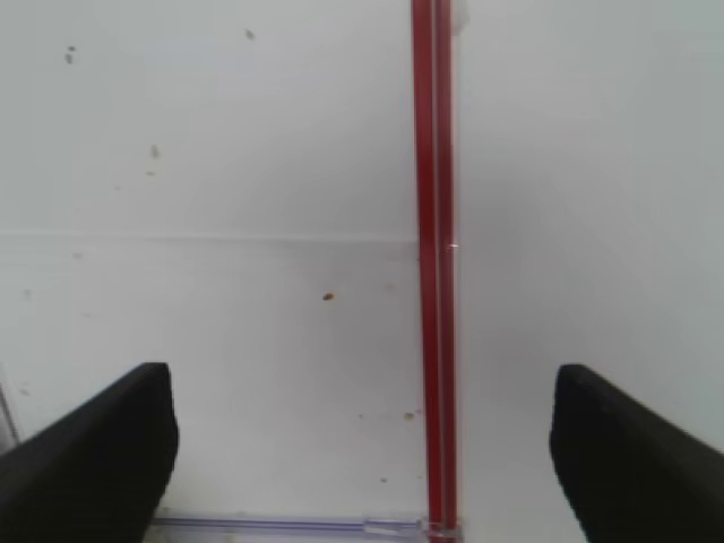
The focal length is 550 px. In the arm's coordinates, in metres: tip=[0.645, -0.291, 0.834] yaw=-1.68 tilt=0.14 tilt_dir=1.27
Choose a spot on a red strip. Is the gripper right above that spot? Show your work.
Red strip: pixel (431, 321)
Going straight down, the gripper lands at: (390, 292)
Gap right in the picture: about 0.013 m
Gap up in the picture: about -0.011 m
Picture right, in the arm's axes = (cos(yaw), sin(yaw)) = (cos(-1.68), sin(-1.68)) = (-0.109, -0.994)
Picture up, in the arm's axes = (-sin(yaw), cos(yaw)) = (0.994, -0.109)
Move = gap right * picture right + gap up * picture up = 0.013 * (-0.109, -0.994) + (-0.011) * (0.994, -0.109) = (-0.012, -0.012) m
New position = tip + move = (0.645, -0.291) + (-0.012, -0.012) = (0.633, -0.303) m
Length of the move = sqrt((-0.012)^2 + (-0.012)^2) = 0.017 m
Lined up (within 0.02 m)? 0.017 < 0.02, so yes
